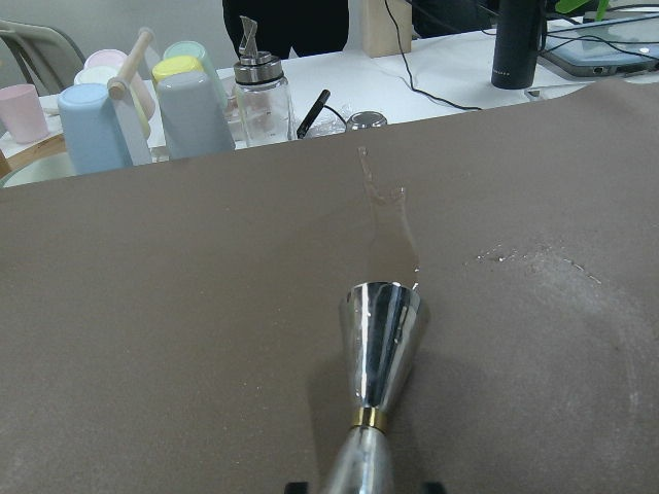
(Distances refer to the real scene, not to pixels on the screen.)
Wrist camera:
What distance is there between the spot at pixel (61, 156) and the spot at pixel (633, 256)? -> 25.0 in.
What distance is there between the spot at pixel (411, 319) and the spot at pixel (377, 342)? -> 0.9 in.
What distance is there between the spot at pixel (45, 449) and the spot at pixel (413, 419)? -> 7.0 in.
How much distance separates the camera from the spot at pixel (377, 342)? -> 8.5 in.
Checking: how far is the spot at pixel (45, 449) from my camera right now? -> 9.0 in.
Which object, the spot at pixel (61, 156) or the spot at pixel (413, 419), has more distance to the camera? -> The spot at pixel (61, 156).
